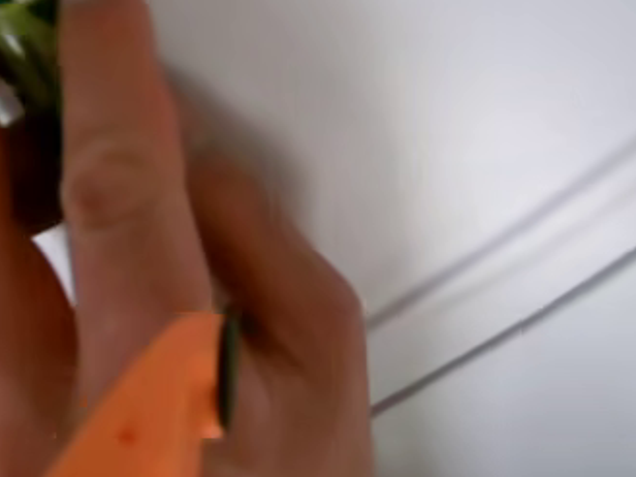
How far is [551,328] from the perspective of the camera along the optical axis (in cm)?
19.8

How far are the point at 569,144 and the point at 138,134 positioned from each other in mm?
104

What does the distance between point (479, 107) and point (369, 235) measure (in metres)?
0.043

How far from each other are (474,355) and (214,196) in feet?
0.360

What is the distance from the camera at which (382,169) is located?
0.156m

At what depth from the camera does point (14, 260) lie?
0.106 meters

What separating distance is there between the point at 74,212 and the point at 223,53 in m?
0.055

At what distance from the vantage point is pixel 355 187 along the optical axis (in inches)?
6.27

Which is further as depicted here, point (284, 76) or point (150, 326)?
point (284, 76)

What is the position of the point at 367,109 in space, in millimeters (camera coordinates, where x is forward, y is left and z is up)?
(145, -11, 29)

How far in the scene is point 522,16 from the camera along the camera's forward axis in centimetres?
13.4

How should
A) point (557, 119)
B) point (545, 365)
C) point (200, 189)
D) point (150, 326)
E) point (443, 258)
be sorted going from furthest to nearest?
point (545, 365)
point (443, 258)
point (557, 119)
point (200, 189)
point (150, 326)

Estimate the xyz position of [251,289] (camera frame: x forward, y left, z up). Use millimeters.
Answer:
(124, 12, -9)

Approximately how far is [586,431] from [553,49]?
14.4cm

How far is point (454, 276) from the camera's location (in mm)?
181

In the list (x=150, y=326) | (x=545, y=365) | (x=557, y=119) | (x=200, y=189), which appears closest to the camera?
(x=150, y=326)

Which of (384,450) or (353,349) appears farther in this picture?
(384,450)

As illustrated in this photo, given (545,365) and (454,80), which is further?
(545,365)

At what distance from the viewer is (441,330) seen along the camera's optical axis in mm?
194

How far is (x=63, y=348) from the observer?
10.8 cm

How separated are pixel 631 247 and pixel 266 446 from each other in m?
0.114

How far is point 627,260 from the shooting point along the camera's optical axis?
0.595 feet

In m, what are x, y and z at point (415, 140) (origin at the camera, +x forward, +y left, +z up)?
(0.152, -0.023, 0.023)
